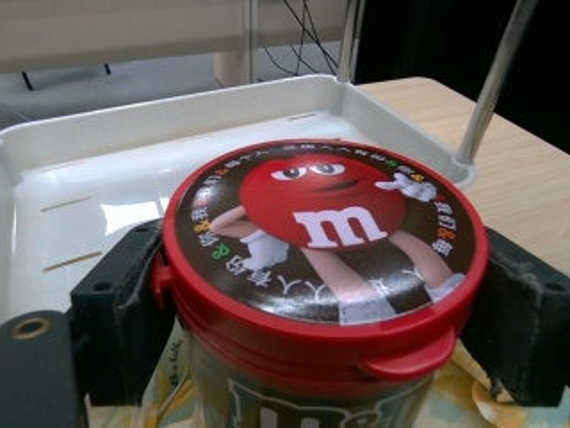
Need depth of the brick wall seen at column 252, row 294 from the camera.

not visible

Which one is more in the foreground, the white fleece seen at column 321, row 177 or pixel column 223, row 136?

not found

Camera distance of pixel column 558, row 380?

about 0.071 m

What's the range from the camera to pixel column 41, row 164?

about 0.318 m

